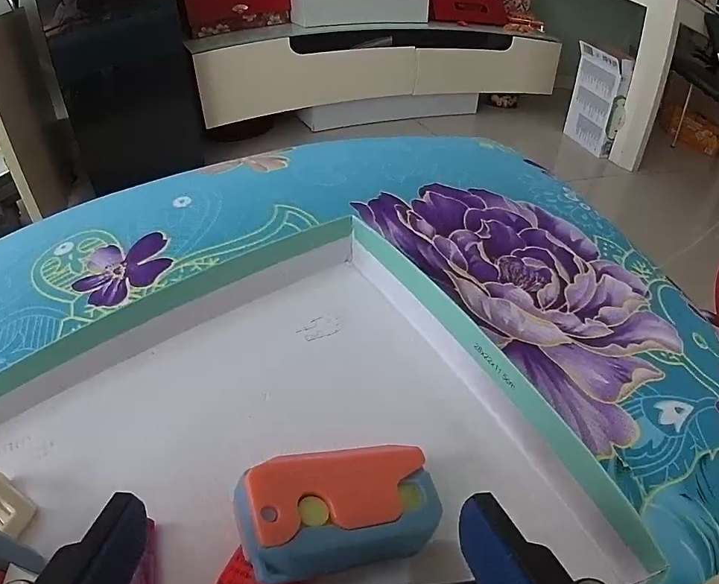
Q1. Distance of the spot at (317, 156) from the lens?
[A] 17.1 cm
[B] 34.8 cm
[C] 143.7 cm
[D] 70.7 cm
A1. B

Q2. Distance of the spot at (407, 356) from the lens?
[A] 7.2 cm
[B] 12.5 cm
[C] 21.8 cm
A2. C

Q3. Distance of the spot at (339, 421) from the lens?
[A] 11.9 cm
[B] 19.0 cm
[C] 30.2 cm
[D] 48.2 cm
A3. B

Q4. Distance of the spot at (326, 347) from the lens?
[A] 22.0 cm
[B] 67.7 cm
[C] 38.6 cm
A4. A

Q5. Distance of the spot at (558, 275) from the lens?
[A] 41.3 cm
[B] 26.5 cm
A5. B

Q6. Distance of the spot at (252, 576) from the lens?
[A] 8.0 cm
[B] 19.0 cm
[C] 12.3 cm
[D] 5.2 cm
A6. C

